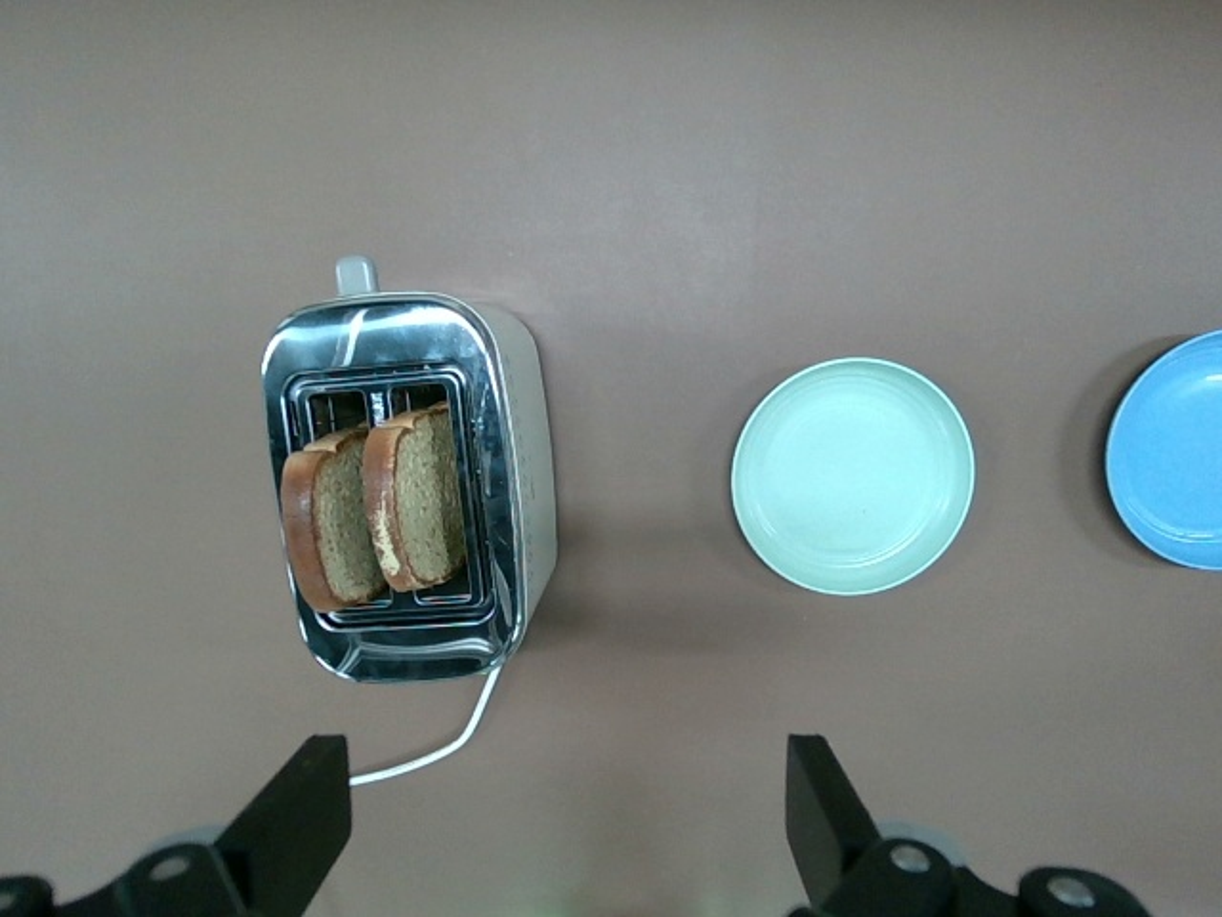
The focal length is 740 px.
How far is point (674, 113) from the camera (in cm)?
58.3
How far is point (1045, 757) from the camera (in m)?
0.659
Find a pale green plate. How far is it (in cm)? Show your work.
Location: (854, 476)
Edge pixels: (730, 476), (974, 476)
Apparent span = 974 - 730 = 244 px
Physical span ≈ 20.0 cm
Distance = focal length * physical span / apparent span = 740 * 20.0 / 244 = 60.7 cm
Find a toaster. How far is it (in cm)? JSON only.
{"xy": [514, 461], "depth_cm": 46.1}
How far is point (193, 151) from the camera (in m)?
0.606
